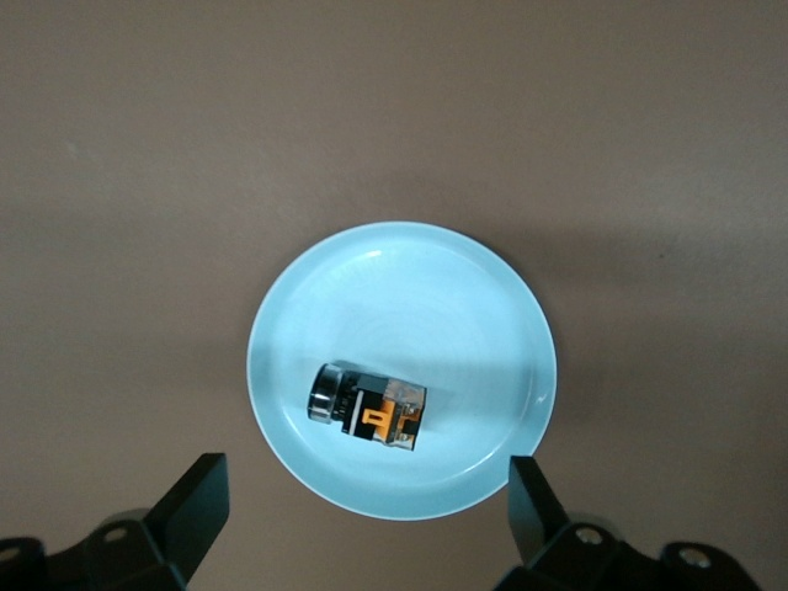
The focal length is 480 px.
From the wrist camera, does the light blue plate @ <400, 371> show up left or right of the gripper? Answer: Right.
How far is it from the fingertips to the orange switch @ <371, 415> (meters)? Answer: Approximately 0.108m.
